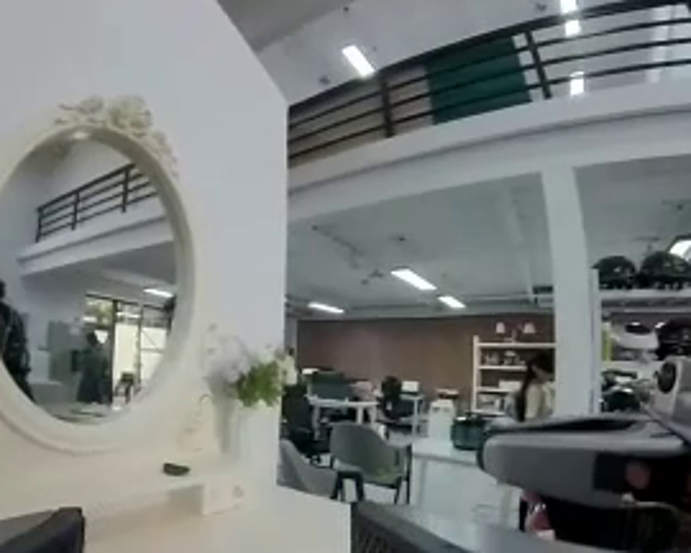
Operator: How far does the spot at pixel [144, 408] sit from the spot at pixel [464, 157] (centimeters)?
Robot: About 289.8 centimeters.
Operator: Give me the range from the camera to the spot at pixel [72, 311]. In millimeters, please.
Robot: About 598 millimeters.
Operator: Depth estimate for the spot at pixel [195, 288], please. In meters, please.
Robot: About 0.829 meters.
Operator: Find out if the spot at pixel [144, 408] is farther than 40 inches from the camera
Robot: No.
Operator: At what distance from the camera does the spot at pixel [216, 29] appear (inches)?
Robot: About 43.2 inches.
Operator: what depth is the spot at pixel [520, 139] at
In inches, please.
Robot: About 109.6 inches.
